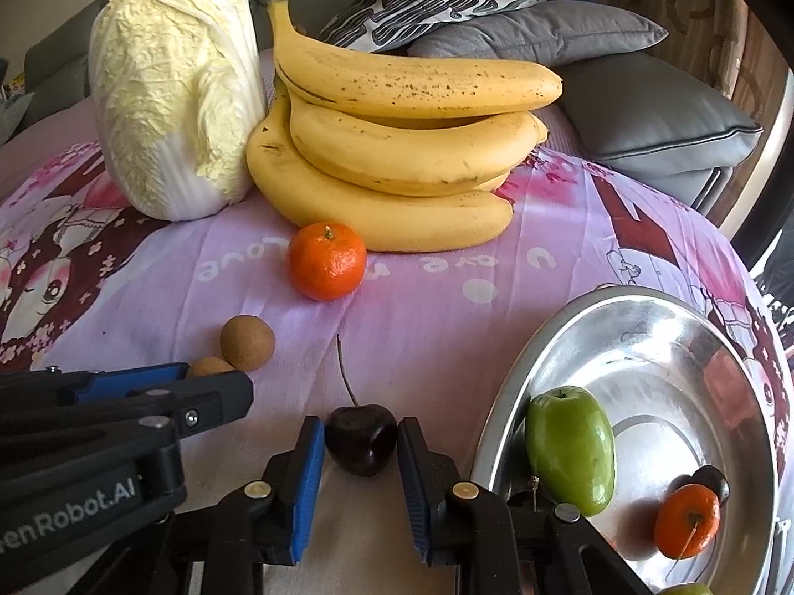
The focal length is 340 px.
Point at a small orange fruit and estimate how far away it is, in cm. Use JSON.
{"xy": [327, 256], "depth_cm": 15.2}
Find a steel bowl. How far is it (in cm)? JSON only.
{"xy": [641, 344], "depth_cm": 14.2}
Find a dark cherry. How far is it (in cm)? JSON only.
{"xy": [361, 434], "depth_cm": 11.8}
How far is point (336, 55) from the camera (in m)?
0.132
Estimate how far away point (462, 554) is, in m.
0.065
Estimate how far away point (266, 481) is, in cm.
8.4
